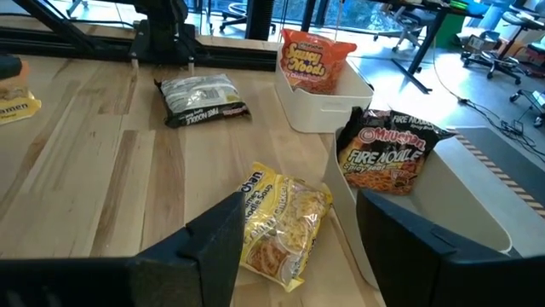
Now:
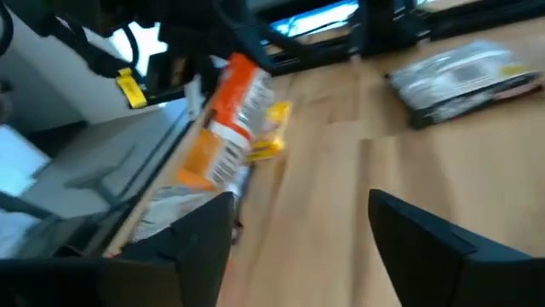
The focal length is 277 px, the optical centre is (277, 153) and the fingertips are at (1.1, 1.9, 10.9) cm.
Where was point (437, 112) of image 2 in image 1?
[187, 116]
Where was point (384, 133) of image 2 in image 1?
[146, 127]
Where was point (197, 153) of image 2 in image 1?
out of view
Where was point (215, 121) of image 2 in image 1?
out of view
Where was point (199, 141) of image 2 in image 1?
out of view
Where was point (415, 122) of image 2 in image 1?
[172, 122]
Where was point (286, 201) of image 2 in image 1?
[40, 176]
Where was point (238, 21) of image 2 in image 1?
out of view
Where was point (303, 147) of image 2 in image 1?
[68, 130]
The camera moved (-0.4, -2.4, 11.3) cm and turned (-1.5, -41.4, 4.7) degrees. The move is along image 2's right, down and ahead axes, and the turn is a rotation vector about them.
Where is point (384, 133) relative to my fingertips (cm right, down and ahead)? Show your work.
In image 1: (146, 127)
Lens distortion: small
With the camera's turn undone = (146, 127) rotated by (1.5, 41.4, -4.7) degrees = (355, 123)
Disparity in x = 355 - 384 = -29 px
Pixels from centre = 355 - 277 = 78 px
Depth = (focal length × move right - pixels from centre × move ahead) / disparity = (277 × (-0.4) - 78 × 11.3) / (-29) = (-110.8 - 881.4) / (-29) = -992.2 / (-29) = 34.2 cm
Right of the camera = (x - centre x) × depth / focal length = (384 - 277) × 34.2 / 277 = 13.2 cm
Down from the camera = (y - centre y) × depth / focal length = (133 - 153) × 34.2 / 277 = -2.5 cm
From the fingertips = (right, down, depth) - fingertips = (13.2, -2.5, 34.2) - (1.1, 1.9, 10.9) = (12.1, -4.4, 23.3) cm
Between the fingers? no
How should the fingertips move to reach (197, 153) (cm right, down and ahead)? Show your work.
In image 1: out of view, so can't triangulate
Estimated depth ≈ 19.2 cm
Right of the camera = (x - centre x) × depth / focal length = (197 - 277) × 19.2 / 277 = -5.5 cm
Down from the camera = (y - centre y) × depth / focal length = (153 - 153) × 19.2 / 277 = 0.0 cm
From the fingertips = (right, down, depth) - fingertips = (-5.5, 0.0, 19.2) - (1.1, 1.9, 10.9) = (-6.6, -1.9, 8.3) cm
Between the fingers? no
